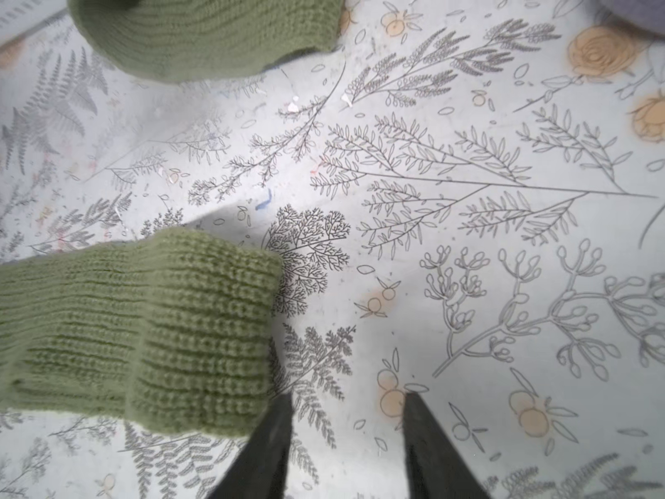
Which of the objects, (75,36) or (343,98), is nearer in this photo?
(343,98)

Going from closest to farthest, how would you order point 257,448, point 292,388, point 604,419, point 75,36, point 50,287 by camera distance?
point 257,448
point 604,419
point 292,388
point 50,287
point 75,36

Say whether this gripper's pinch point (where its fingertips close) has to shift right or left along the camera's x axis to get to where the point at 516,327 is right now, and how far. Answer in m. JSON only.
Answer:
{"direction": "right", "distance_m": 0.076}

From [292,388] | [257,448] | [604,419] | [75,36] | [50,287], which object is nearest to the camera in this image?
[257,448]

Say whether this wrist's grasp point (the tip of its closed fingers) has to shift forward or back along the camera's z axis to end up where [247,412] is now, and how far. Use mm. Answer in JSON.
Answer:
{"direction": "forward", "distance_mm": 38}

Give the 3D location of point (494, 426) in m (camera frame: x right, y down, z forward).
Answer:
(0.070, 0.071, 0.117)

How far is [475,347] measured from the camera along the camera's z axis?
12.4 centimetres

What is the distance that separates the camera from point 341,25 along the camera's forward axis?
178mm

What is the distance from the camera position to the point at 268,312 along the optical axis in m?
0.148

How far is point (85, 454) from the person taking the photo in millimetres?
187

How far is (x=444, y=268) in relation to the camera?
0.134 metres

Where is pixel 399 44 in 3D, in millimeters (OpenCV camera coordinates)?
(40, -112, 162)

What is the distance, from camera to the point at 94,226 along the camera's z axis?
0.220 metres

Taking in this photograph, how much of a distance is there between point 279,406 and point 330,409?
6.4 cm

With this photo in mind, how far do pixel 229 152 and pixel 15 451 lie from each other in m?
0.245

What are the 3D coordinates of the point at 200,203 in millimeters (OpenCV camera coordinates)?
(-87, -28, 190)

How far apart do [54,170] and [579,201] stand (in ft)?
1.212

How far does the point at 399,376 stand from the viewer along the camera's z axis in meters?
0.132

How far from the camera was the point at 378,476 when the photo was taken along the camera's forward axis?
0.422 ft

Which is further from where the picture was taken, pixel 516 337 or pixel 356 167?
pixel 356 167

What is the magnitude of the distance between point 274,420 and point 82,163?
0.875ft

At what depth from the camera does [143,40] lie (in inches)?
8.96

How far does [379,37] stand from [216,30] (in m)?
0.118

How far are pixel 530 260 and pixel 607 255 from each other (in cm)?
2.9

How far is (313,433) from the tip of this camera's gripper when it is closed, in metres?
0.061

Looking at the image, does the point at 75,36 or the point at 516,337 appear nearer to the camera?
the point at 516,337

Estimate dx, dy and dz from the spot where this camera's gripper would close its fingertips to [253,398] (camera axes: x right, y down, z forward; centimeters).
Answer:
(-4.3, 1.6, 4.1)
